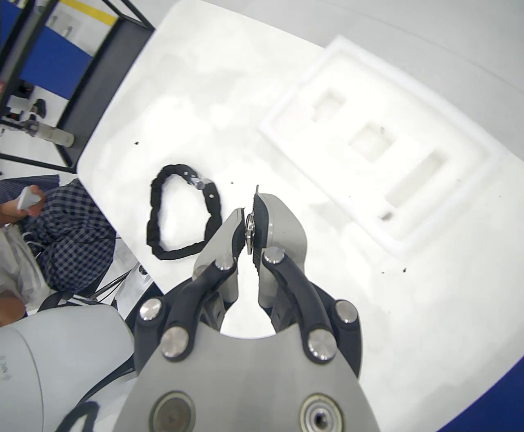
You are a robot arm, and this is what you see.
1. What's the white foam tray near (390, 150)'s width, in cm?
21.6 centimetres
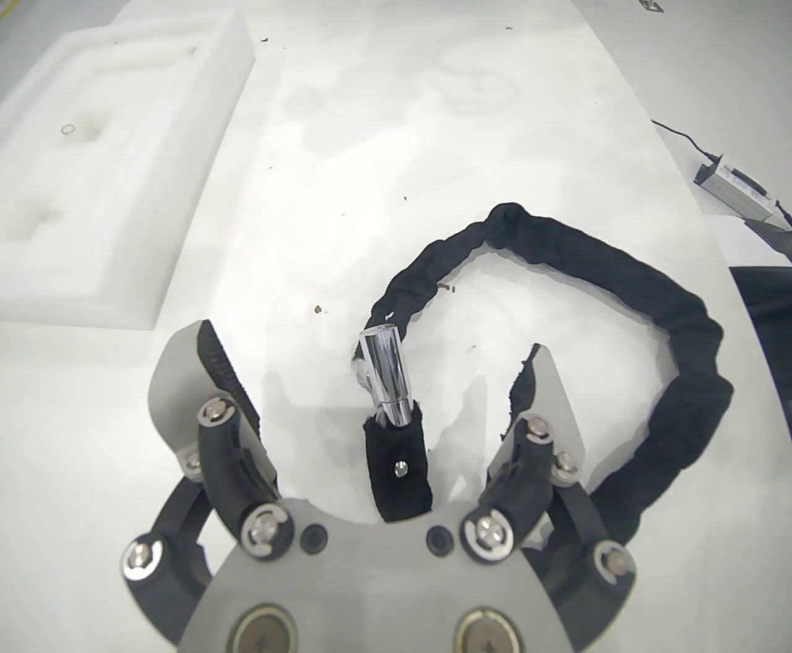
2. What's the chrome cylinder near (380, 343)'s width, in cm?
1.9 centimetres
